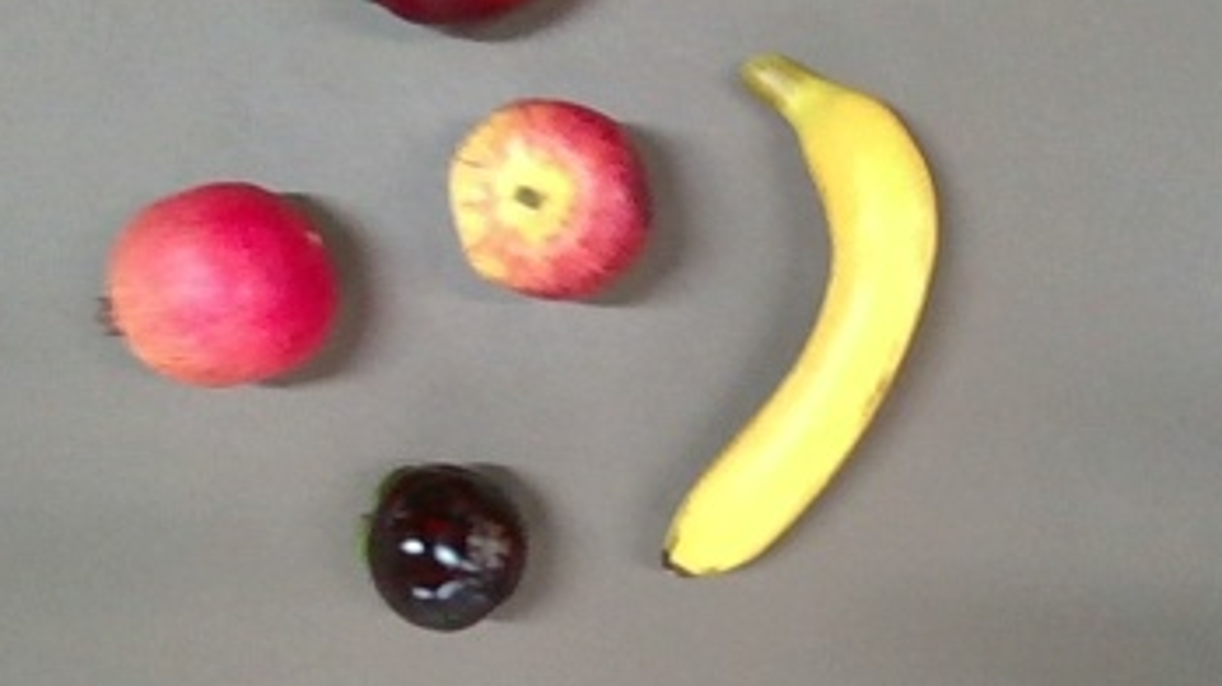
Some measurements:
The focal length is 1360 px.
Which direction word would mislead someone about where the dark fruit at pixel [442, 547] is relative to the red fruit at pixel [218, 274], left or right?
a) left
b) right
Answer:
a
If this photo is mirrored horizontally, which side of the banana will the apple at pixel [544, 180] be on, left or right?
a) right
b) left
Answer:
a
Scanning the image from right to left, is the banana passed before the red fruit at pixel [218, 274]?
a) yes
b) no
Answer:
a
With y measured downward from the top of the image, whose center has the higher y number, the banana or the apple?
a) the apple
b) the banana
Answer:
b
